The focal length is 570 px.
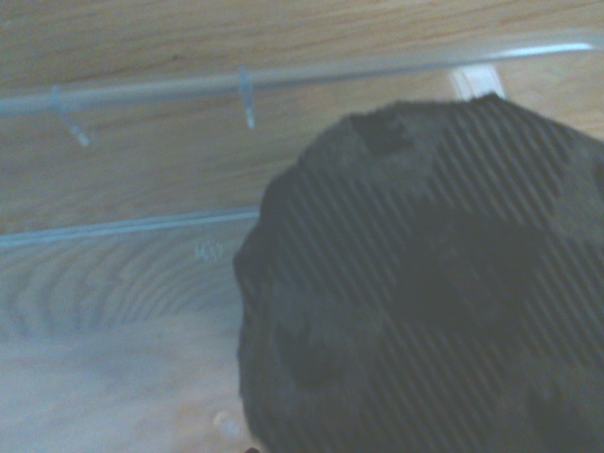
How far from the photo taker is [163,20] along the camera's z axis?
0.161m

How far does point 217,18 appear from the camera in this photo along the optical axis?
16.2cm

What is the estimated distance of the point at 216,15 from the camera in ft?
0.531

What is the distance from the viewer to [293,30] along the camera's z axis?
0.164 m
